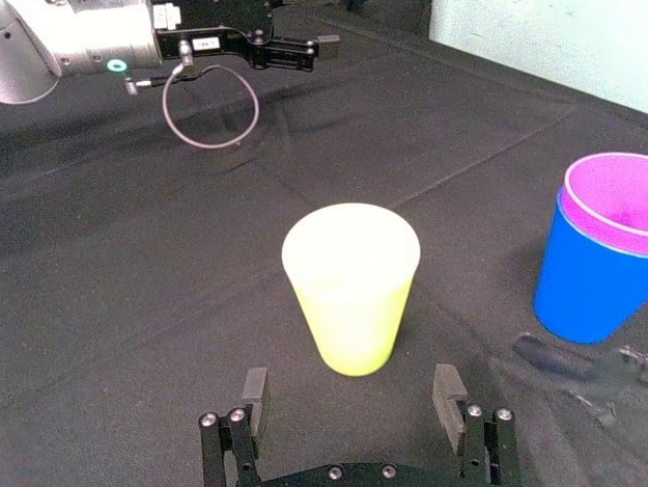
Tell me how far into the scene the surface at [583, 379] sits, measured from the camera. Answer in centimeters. 21.9 centimeters, roughly.
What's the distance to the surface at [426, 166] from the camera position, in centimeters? Its depth is about 37.7 centimeters.
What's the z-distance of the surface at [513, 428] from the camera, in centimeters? The depth is 14.4 centimeters.
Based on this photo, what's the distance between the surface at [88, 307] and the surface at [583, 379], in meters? ~0.316 meters
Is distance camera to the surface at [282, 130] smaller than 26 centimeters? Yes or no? No.
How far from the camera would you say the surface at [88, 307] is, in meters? Somewhere near 0.286 meters.
